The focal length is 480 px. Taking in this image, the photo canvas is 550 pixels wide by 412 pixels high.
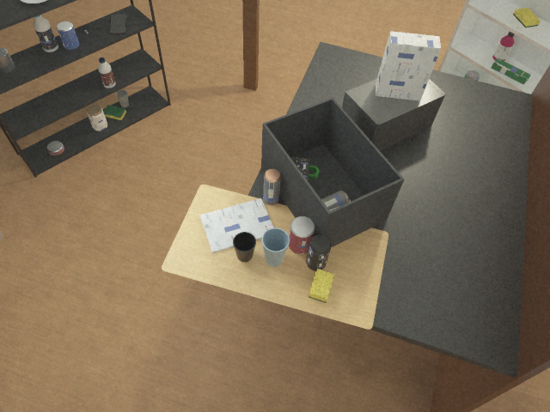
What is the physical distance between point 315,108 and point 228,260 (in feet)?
1.844

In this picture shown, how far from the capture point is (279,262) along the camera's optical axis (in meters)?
1.428

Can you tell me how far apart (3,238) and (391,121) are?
193.7cm

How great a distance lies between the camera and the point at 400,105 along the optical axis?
164.5 cm

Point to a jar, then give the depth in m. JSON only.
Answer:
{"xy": [318, 252], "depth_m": 1.354}

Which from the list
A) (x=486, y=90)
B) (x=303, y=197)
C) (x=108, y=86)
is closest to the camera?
(x=303, y=197)

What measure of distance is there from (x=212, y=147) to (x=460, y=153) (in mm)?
1450

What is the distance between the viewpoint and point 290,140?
161.3 cm

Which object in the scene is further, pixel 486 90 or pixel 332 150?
pixel 486 90

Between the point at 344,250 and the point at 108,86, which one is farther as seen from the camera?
the point at 108,86

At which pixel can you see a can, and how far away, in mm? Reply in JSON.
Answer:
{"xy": [271, 186], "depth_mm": 1486}

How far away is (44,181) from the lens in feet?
8.412

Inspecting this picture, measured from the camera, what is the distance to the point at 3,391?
1.959 meters

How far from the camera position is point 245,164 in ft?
8.824

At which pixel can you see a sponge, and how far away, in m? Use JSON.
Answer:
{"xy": [321, 285], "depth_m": 1.388}

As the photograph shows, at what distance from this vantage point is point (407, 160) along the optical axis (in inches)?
67.47

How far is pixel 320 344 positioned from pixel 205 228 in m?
0.928

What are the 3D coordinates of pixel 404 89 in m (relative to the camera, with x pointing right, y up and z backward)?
(0.440, 0.396, -1.628)

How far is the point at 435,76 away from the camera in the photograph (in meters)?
1.977

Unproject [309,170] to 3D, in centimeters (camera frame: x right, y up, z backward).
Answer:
(12.1, 12.4, -166.1)

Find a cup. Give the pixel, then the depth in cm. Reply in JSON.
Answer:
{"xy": [275, 243], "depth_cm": 144.6}
